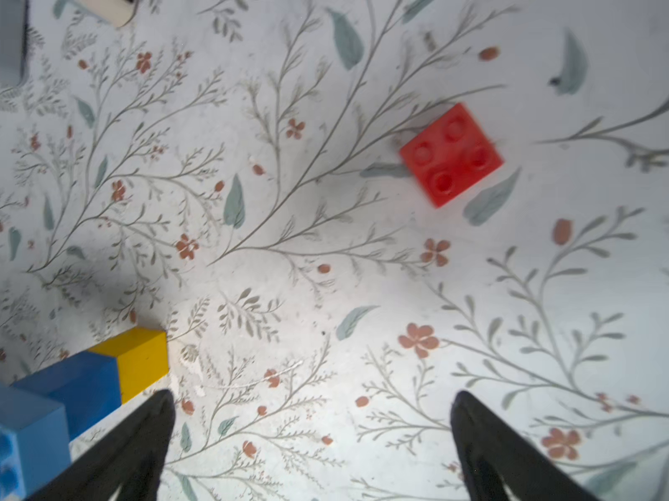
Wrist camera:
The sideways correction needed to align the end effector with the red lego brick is 2.4 inches to the right.
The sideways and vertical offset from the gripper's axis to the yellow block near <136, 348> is 5.0 inches to the left and 2.4 inches down.
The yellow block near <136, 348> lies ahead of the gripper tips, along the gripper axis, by 3.3 inches.
